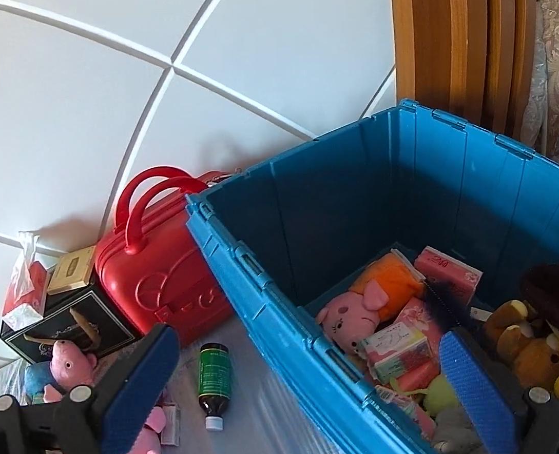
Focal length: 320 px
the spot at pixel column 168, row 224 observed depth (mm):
461
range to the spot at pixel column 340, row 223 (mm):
534
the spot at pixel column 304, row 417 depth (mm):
421
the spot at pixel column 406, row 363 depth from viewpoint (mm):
361
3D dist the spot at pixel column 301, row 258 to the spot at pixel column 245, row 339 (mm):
185
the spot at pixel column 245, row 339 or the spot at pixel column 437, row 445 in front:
spot at pixel column 437, row 445
